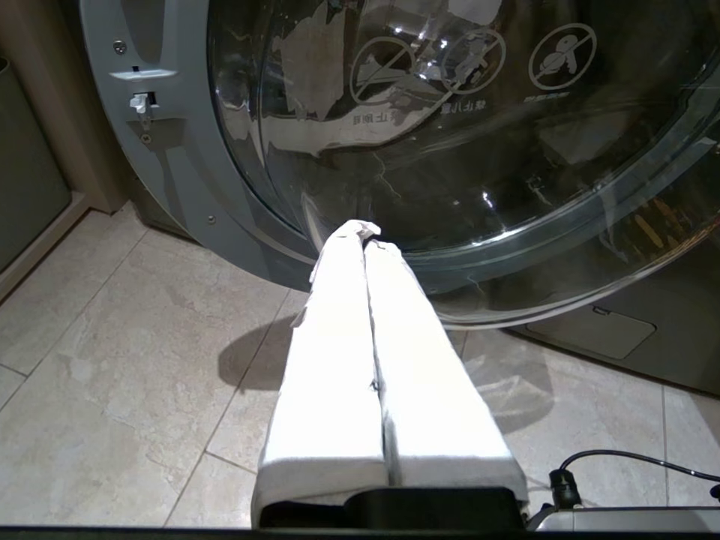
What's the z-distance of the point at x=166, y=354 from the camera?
85.1 cm

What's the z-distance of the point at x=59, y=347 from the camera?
84.2 cm

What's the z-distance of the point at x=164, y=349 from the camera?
85.7 cm

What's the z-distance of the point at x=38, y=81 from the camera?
77.1 cm

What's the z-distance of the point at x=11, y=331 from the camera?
85.4 cm

